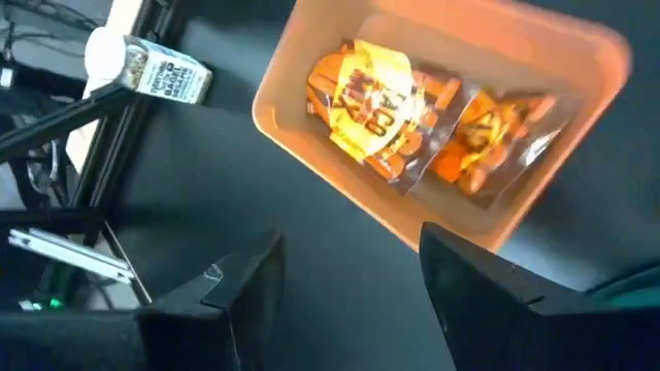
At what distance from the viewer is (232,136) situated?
357mm

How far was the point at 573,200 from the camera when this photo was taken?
0.197 meters

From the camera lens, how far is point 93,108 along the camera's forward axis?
0.398m

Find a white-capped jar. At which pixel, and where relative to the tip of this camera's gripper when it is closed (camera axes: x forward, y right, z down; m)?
(144, 67), offset (0.204, -0.183, -0.128)

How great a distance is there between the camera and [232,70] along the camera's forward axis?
0.358 meters

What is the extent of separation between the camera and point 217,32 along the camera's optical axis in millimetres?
372

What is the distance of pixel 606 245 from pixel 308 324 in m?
0.227

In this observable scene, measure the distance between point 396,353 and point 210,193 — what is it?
250mm

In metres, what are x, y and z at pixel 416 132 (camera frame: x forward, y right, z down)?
(0.209, 0.055, -0.032)

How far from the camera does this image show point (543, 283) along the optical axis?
0.067 metres

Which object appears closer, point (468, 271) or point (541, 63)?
point (468, 271)

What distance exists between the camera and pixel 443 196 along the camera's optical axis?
0.711 ft

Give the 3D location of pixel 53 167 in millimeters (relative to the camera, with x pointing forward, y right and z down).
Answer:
(2354, -1953, -115)

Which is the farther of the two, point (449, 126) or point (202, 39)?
point (202, 39)

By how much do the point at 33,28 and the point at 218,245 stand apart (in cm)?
141.6

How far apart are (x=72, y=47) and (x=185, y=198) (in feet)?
4.605

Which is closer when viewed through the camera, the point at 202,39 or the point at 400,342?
the point at 400,342

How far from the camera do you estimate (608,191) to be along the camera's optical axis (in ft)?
0.619
